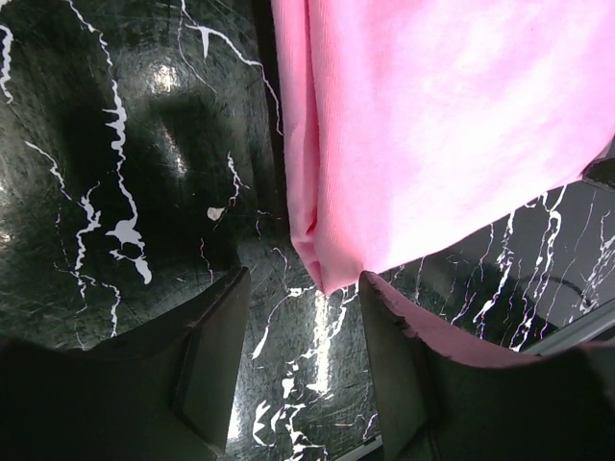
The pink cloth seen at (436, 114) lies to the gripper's right.
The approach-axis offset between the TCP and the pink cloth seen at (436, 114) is 1.9 in.
